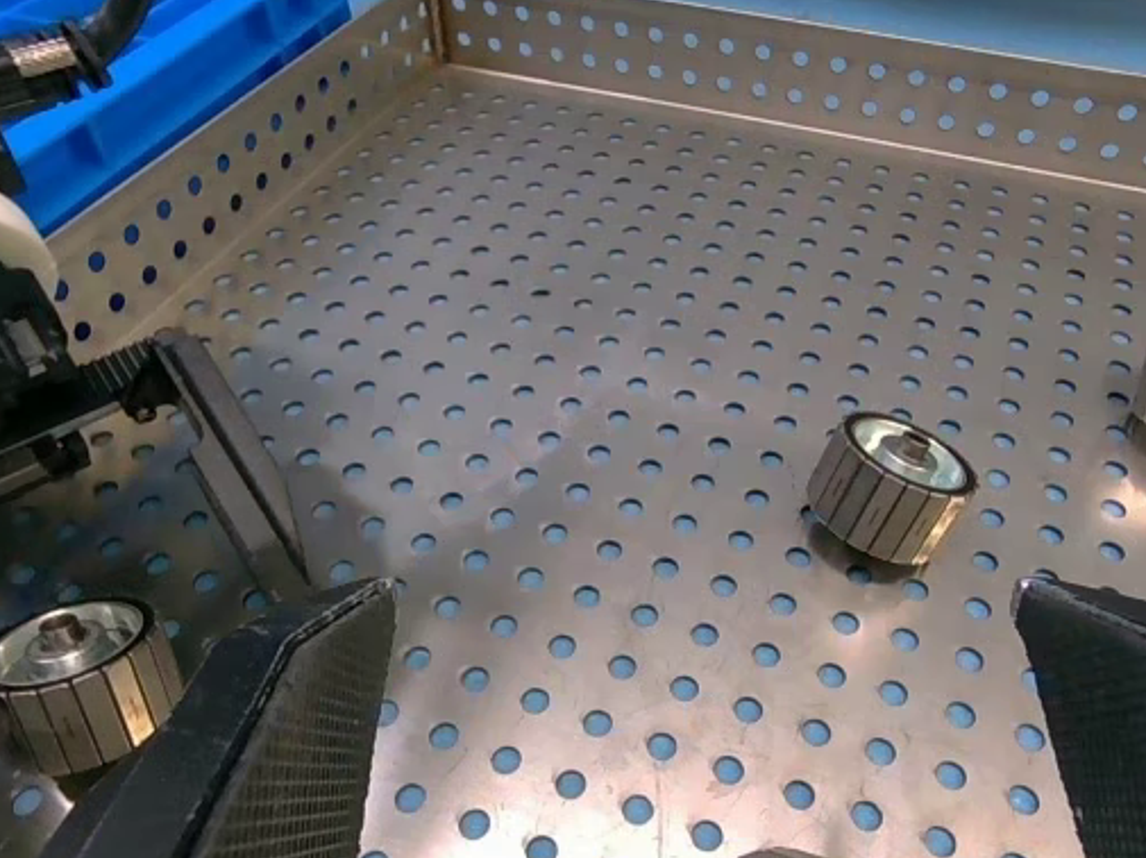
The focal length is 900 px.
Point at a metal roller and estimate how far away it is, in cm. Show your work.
Location: (890, 486)
Edges: (822, 456), (954, 521)
Size in the image = sqrt((954 - 822)^2 + (521 - 456)^2) = 147 px
Real size: about 3.6 cm
Depth = focal length * real size / size in the image = 900 * 3.6 / 147 = 22.0 cm
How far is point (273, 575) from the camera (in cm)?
21.7
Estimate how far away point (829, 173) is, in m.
0.350
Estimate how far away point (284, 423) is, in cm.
26.3
